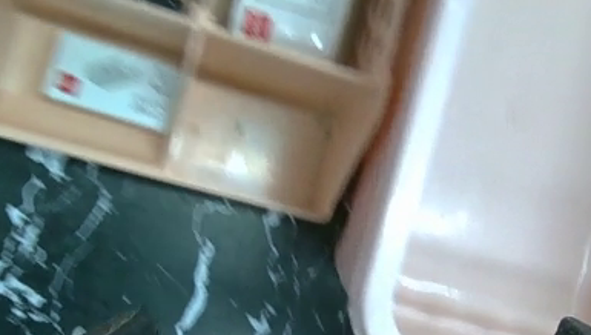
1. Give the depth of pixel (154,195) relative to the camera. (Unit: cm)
35.9 cm.
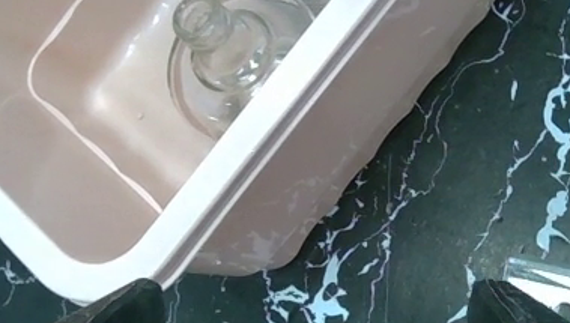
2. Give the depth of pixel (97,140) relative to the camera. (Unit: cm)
35.8 cm.
